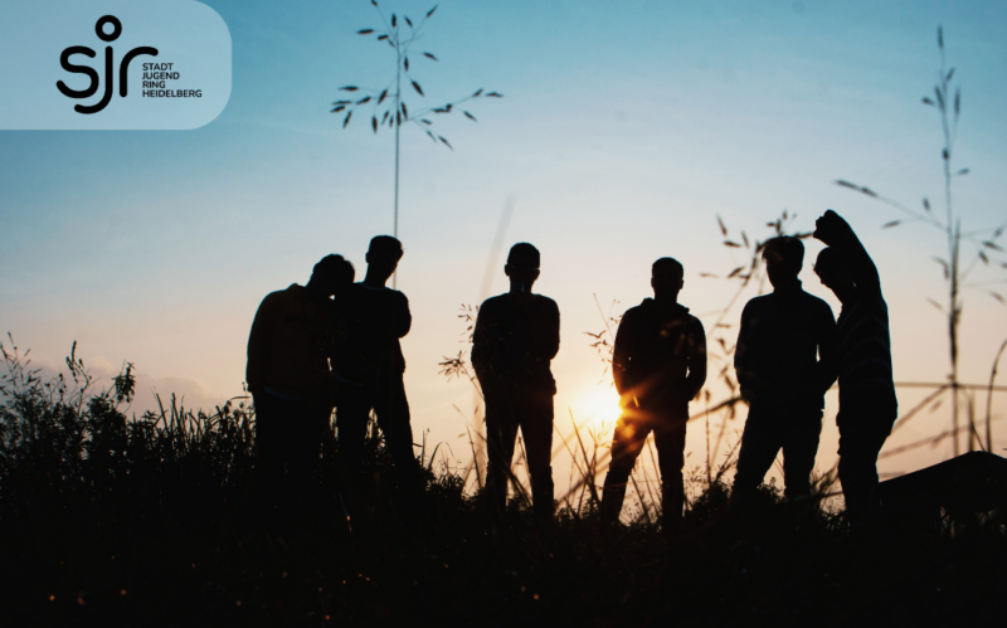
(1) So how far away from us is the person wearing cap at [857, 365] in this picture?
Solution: Looks like 4.365 meters.
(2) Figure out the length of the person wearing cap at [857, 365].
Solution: Approximately 1.930 meters.
